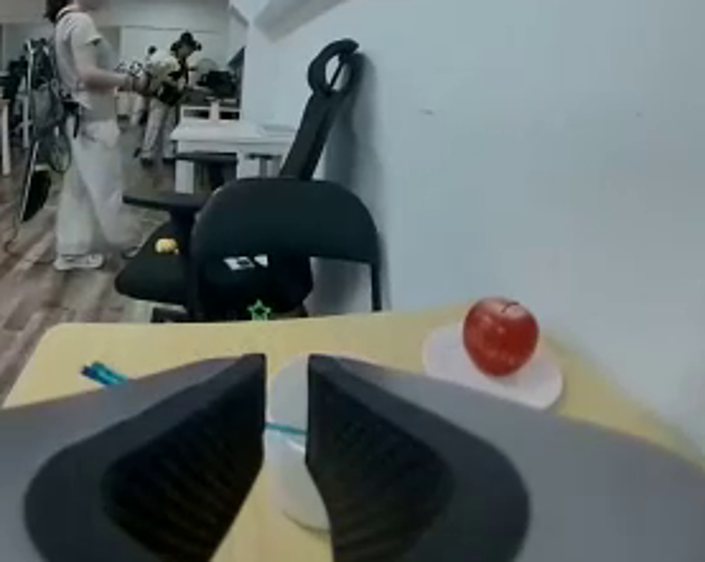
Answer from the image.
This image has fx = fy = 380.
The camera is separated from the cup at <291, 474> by 0.235 m.
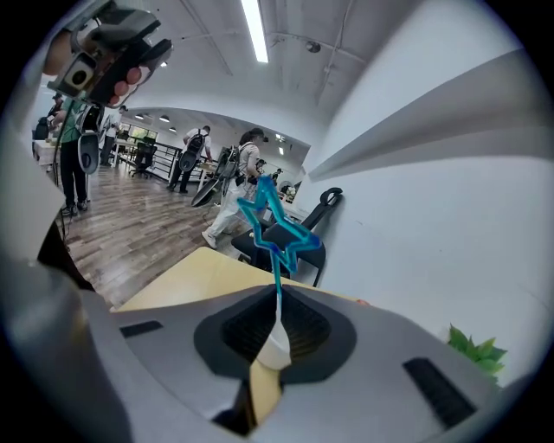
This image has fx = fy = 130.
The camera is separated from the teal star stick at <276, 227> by 0.845 m.
